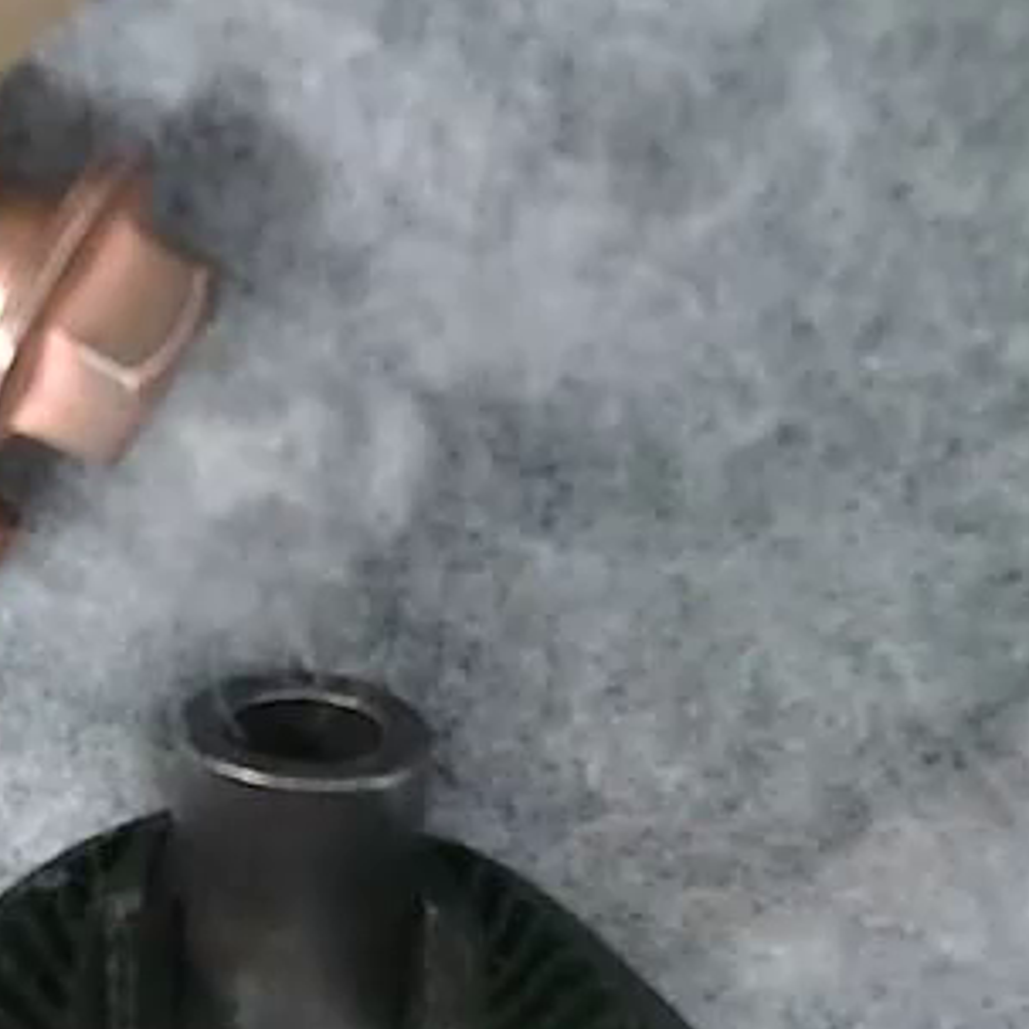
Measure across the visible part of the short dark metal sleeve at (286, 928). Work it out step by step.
Actual span: about 1.7 cm
Opposite edges: (176, 920), (413, 938)
Span in the image = sqrt((413 - 176)^2 + (938 - 920)^2) = 238 px
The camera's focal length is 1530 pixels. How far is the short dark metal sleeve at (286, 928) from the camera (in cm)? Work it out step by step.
Distance from the camera = focal length * actual span / span in the image = 1530 * 1.7 / 238 = 10.9 cm
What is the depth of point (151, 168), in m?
0.101
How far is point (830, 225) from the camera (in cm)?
10.2
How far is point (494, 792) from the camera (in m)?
0.119
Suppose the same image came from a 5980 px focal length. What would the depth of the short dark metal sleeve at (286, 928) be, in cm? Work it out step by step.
Distance from the camera = focal length * actual span / span in the image = 5980 * 1.7 / 238 = 42.7 cm
